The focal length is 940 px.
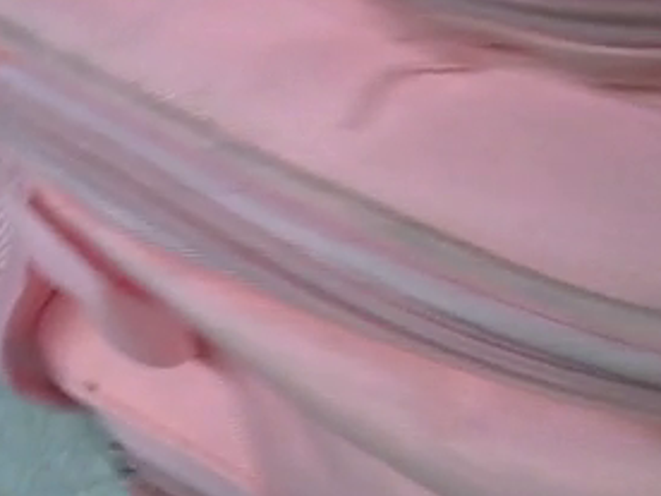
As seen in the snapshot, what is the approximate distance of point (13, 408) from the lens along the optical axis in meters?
0.254

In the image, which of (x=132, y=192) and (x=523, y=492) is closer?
(x=523, y=492)

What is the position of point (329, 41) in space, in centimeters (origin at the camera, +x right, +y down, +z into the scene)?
(0.0, -2.6, 12.2)

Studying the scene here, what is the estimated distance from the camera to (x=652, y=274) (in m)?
0.091

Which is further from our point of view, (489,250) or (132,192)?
(132,192)

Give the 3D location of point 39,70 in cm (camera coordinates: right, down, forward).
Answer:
(-4.6, -2.8, 15.1)

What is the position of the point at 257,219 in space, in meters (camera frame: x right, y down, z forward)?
(-0.009, -0.003, 0.119)

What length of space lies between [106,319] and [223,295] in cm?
3.1

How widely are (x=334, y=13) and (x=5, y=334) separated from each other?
0.311ft

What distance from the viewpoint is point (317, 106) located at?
0.119 meters

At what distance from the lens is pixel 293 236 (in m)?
0.116

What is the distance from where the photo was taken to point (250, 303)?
0.127 m

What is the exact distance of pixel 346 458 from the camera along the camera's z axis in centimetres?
13.7

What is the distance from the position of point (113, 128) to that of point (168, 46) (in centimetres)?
1.4

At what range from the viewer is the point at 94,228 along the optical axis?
0.148 meters

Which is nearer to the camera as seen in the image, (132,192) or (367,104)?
(367,104)

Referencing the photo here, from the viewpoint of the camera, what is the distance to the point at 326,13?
12.4 cm

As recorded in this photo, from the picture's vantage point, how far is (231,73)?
0.129m

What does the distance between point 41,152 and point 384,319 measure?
7.2 centimetres

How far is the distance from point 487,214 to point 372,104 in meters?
0.022

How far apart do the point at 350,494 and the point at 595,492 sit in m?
0.048
